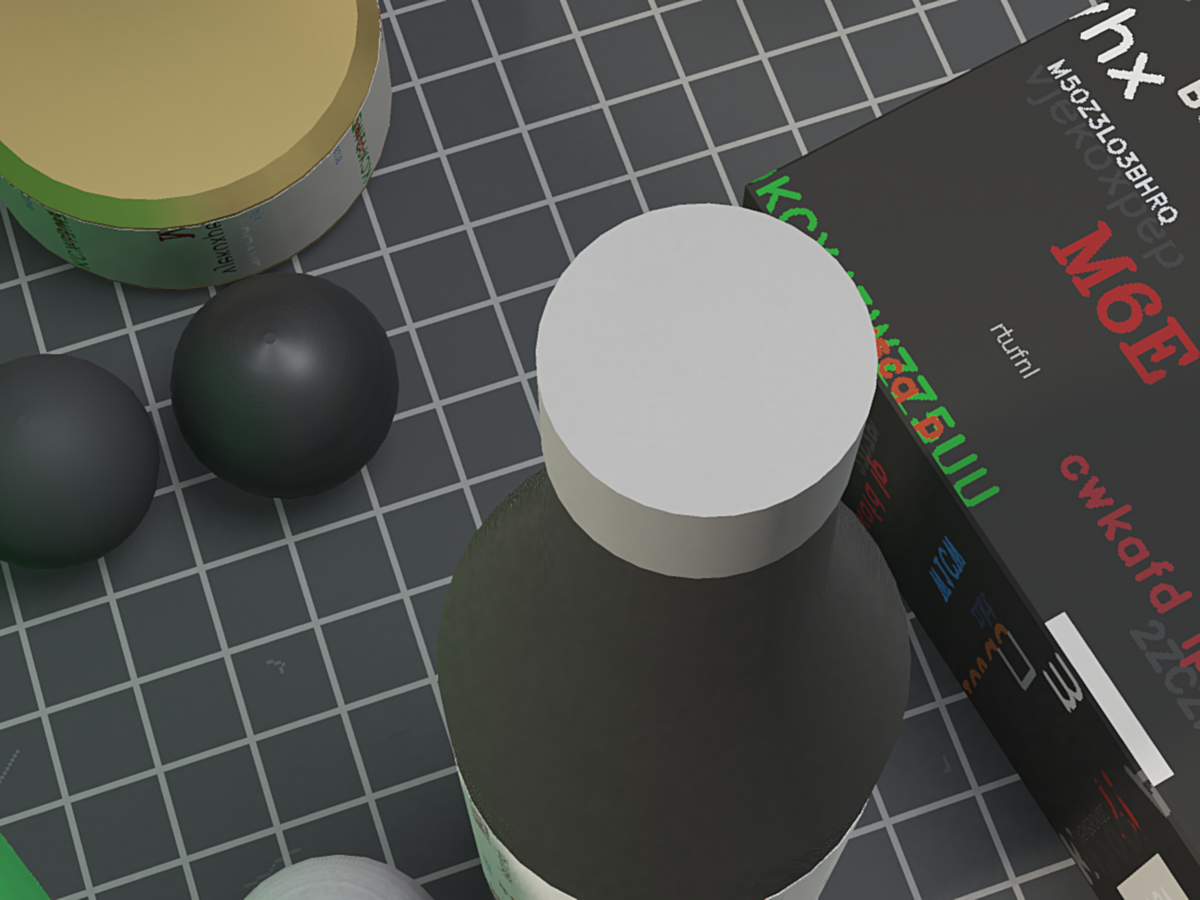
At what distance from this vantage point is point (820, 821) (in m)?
0.27

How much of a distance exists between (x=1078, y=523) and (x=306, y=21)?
179 millimetres

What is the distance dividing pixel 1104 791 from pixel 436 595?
132 mm

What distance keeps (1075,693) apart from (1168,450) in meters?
0.04

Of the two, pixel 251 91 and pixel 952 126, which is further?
pixel 251 91

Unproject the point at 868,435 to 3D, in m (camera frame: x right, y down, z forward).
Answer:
(0.048, -0.003, 0.400)

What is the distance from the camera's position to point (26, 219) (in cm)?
44.4

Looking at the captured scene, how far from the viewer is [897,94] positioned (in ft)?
1.54

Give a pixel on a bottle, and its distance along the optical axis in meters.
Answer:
(681, 581), 0.210 meters

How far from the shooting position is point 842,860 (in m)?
0.41

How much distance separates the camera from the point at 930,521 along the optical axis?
1.283ft

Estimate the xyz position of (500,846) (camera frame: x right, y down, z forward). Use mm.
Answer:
(-13, 53, 300)

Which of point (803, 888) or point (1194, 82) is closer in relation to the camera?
point (803, 888)

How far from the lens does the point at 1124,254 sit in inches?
15.31

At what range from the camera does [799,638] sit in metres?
0.24

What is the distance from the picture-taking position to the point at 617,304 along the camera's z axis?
0.650ft

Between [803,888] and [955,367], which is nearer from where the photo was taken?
[803,888]

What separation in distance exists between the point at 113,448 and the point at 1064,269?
17.2cm
